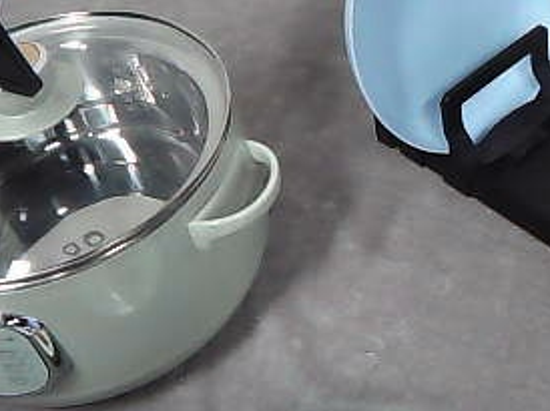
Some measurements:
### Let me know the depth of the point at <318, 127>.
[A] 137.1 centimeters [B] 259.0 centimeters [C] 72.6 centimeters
C

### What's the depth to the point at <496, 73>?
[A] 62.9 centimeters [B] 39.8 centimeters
A

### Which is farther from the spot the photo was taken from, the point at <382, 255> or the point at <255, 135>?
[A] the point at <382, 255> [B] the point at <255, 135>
B

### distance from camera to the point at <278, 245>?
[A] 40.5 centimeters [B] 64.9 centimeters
B

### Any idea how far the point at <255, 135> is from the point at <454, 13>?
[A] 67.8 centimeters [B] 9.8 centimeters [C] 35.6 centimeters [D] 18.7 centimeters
D

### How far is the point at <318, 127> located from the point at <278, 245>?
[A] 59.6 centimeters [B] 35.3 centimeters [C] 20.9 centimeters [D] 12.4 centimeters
D

